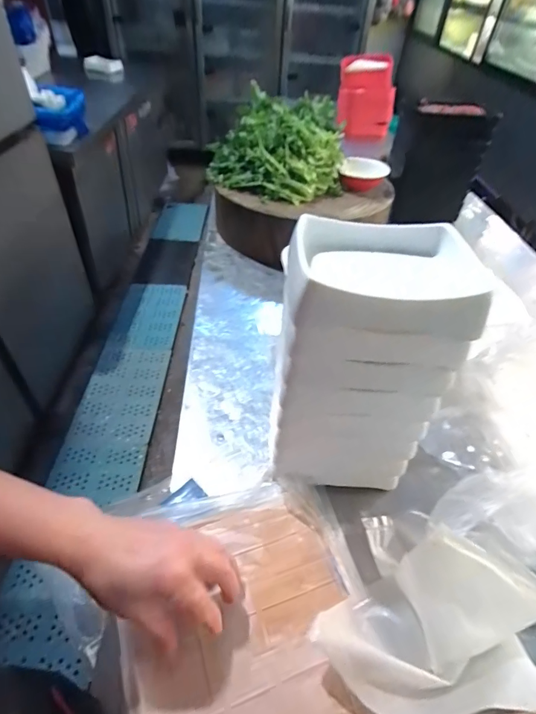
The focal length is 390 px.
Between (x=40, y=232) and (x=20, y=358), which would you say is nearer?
(x=40, y=232)

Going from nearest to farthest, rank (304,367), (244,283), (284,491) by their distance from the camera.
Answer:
(304,367) → (284,491) → (244,283)

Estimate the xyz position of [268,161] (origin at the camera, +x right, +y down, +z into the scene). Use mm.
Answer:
(1, -402, 811)

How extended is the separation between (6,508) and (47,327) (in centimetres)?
119.0

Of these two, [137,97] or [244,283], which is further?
[137,97]

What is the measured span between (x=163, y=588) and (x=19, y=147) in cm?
120.7

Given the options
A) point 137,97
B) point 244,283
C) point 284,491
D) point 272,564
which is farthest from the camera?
point 137,97

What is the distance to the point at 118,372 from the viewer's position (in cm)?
159.9

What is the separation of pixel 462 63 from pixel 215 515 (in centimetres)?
276.4

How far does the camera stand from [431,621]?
0.324m

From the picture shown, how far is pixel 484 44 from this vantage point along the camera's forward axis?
1939 mm

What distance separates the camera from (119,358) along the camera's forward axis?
1.662m

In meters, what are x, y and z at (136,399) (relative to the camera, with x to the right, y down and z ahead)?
(-0.498, 0.161, 1.488)

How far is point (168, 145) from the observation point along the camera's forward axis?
253.9 centimetres

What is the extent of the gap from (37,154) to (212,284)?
0.720m

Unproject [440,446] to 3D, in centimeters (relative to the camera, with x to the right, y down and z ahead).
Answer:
(23.2, 12.0, 52.8)

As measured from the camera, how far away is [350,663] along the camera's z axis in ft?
1.068

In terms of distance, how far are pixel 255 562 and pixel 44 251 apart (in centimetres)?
101.6

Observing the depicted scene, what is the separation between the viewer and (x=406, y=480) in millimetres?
504

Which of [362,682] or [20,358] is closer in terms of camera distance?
[362,682]

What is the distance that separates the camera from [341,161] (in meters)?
0.869

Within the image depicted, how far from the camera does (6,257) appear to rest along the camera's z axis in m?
1.038

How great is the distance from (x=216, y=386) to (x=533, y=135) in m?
1.650
